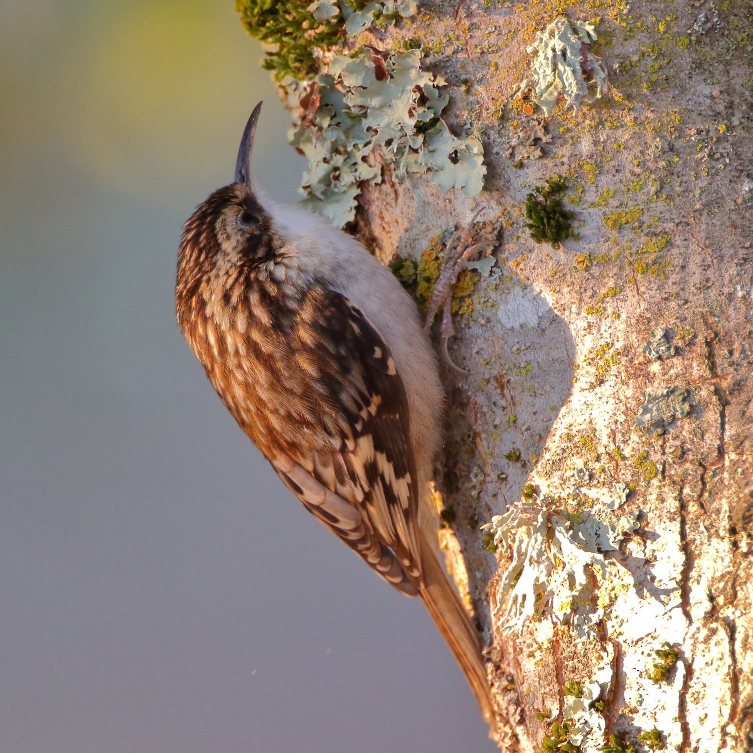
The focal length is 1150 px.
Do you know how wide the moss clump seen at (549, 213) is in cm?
0.8 cm
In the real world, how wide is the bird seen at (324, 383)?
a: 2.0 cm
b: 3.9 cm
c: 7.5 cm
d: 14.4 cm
b
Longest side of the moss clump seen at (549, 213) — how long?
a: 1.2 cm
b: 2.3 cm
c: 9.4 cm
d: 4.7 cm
a
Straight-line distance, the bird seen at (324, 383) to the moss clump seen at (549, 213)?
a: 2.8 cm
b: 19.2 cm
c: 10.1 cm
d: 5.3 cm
d
